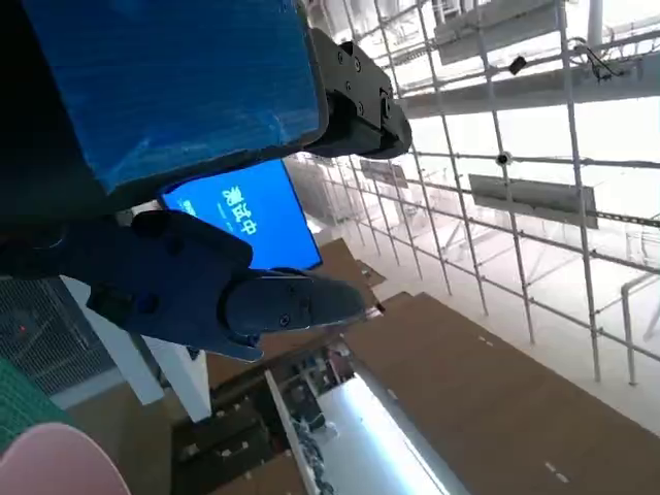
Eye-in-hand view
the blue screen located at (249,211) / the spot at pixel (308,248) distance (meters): 0.23
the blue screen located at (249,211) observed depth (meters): 1.18
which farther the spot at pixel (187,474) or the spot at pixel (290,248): spot at pixel (187,474)
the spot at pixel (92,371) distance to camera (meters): 1.21
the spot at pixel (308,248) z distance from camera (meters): 1.29
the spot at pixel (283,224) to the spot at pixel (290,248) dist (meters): 0.08
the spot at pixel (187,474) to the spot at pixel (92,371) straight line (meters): 1.73
